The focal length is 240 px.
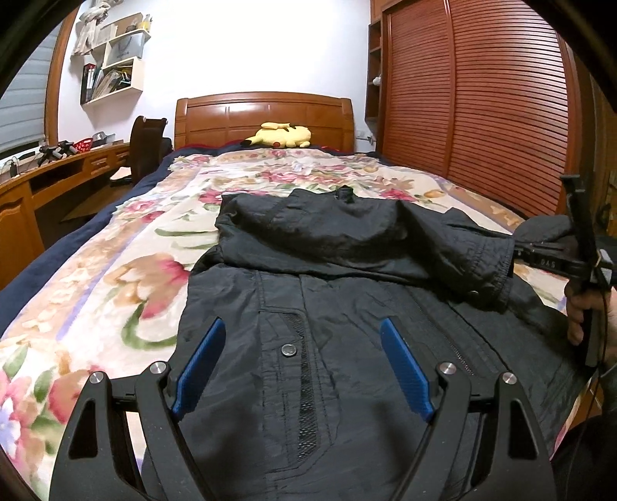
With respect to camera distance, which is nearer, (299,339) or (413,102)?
(299,339)

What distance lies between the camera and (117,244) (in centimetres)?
35.1

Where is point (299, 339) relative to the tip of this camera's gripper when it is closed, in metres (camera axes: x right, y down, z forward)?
(-0.002, 0.035, 0.072)

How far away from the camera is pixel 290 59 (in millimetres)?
1310

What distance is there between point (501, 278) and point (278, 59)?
1.889 m

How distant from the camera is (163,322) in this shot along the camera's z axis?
21.4 centimetres

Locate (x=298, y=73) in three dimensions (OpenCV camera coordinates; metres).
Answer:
(-0.033, -1.379, 1.381)

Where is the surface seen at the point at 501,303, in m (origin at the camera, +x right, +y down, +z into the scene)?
(0.234, 0.052, 0.208)

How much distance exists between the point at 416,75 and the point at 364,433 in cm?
156.4

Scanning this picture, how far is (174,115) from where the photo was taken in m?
1.323

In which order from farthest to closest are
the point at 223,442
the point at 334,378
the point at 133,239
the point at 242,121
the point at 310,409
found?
the point at 242,121, the point at 133,239, the point at 334,378, the point at 310,409, the point at 223,442

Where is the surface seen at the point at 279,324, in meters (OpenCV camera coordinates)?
(-0.022, 0.060, 0.220)

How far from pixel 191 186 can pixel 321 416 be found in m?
0.786

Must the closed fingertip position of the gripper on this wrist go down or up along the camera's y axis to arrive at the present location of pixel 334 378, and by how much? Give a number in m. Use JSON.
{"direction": "down", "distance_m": 0.054}

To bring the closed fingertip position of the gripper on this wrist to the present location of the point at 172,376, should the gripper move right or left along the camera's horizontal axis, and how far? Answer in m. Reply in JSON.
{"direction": "left", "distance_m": 0.043}

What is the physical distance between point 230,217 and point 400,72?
1503 mm

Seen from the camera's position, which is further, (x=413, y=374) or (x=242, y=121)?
(x=242, y=121)

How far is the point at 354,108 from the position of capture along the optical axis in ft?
5.211

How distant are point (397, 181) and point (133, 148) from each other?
45.69 inches

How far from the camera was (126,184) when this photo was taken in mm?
1026

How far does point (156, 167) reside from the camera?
1.103m

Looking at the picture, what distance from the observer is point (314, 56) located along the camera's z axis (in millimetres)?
1322

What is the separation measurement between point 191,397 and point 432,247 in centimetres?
27.5

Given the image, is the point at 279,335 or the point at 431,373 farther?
the point at 279,335

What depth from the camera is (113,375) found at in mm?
142

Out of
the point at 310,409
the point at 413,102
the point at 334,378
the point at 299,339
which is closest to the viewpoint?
the point at 310,409

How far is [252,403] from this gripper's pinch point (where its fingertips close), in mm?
74
